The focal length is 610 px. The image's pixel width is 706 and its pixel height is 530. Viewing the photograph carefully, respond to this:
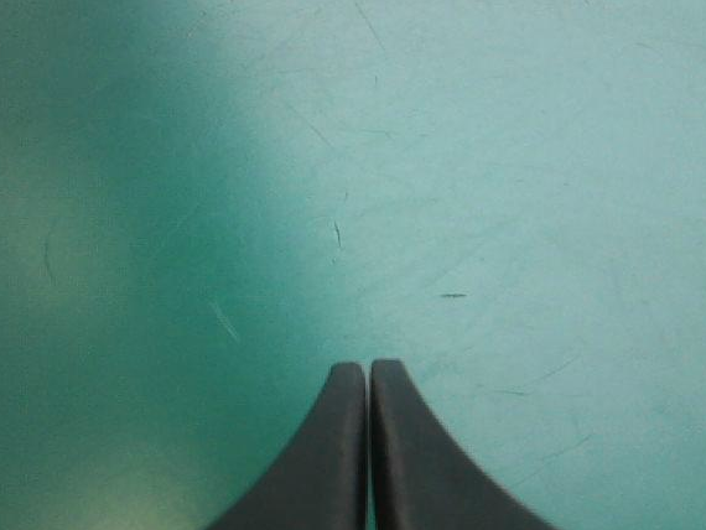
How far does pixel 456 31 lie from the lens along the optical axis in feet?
0.86

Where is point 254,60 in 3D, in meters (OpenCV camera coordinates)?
(-0.043, -0.090, 0.267)

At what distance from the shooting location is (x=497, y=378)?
220 mm

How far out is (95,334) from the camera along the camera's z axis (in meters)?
0.24

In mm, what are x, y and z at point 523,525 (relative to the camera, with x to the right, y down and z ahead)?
(18, 28, 67)

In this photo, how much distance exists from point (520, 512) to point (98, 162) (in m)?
0.24

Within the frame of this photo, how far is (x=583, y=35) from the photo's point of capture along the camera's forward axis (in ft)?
0.84

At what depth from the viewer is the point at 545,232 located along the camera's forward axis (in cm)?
23.4

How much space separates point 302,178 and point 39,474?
144 millimetres

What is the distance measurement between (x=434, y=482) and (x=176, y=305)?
0.18m

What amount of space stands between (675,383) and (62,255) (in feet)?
0.77

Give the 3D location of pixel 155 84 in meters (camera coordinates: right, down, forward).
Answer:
(-0.086, -0.079, 0.267)

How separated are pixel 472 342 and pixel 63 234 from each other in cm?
16.6

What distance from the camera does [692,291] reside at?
0.732 ft

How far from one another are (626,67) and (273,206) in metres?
0.16

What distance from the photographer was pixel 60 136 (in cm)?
26.2

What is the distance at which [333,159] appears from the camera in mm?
250

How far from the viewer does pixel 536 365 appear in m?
0.22
